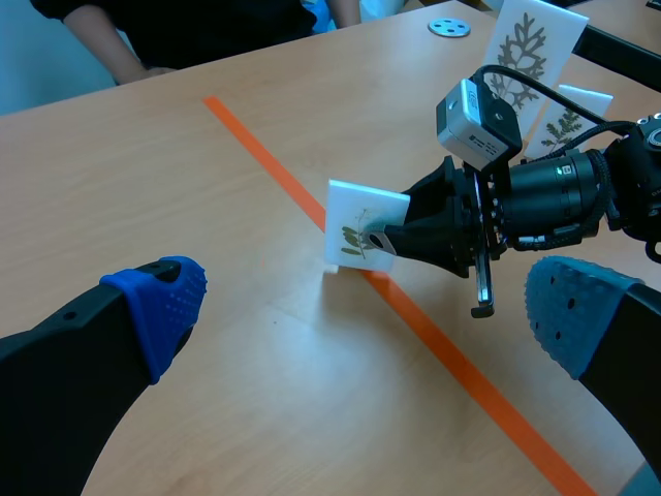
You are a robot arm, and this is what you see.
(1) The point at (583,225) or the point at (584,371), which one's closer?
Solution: The point at (584,371).
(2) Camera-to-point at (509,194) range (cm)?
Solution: Approximately 25.0 centimetres.
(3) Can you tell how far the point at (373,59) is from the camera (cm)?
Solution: Approximately 64.3 centimetres.
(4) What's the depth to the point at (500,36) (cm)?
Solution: Approximately 47.8 centimetres.
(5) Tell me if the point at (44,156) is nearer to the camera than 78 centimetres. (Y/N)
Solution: Y.
